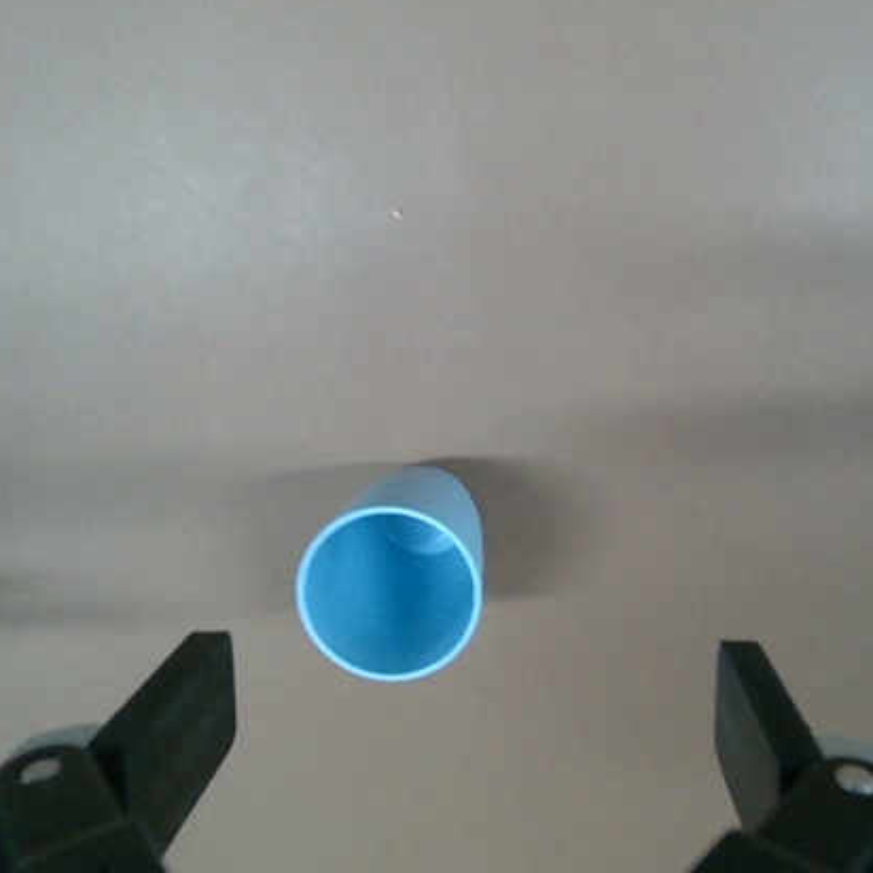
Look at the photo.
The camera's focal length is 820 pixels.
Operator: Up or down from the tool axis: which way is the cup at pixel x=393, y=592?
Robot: Down.
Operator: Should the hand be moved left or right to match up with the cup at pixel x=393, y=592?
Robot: Left.
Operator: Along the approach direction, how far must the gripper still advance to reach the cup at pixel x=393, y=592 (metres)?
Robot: 0.251 m.
